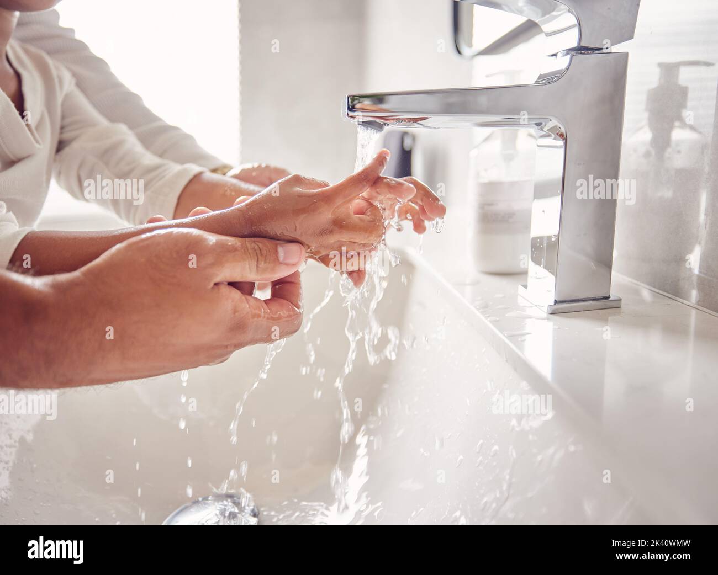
Depth reading at the faucet base plate in inches?

20.6 in

Depth reading at the soap dispenser bottle near (501, 198) in inches?

24.4 in

Depth reading at the surface at (402, 276) in inches?

26.7 in

Depth reading at the surface at (100, 344) in inches?

16.9 in

Depth reading at the surface at (662, 42) in inches?

20.7 in

